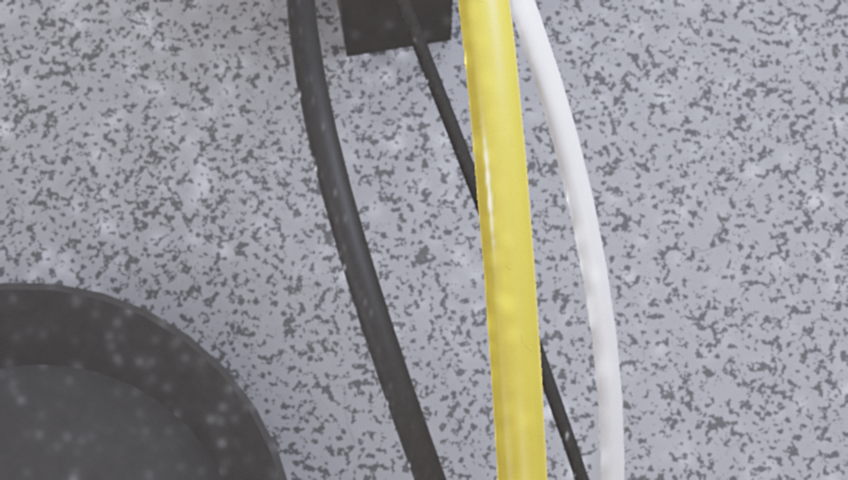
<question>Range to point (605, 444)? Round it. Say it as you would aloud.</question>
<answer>Fifty-six centimetres.</answer>
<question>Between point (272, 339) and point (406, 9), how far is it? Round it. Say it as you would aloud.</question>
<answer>Twenty-eight centimetres.</answer>
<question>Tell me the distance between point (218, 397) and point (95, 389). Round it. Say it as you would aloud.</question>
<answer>Seven centimetres.</answer>
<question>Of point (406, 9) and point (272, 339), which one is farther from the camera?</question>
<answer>Point (272, 339).</answer>
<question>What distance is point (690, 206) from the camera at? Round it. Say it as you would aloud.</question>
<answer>Seventy-seven centimetres.</answer>
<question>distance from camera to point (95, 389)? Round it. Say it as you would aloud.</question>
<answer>Seventy-four centimetres.</answer>
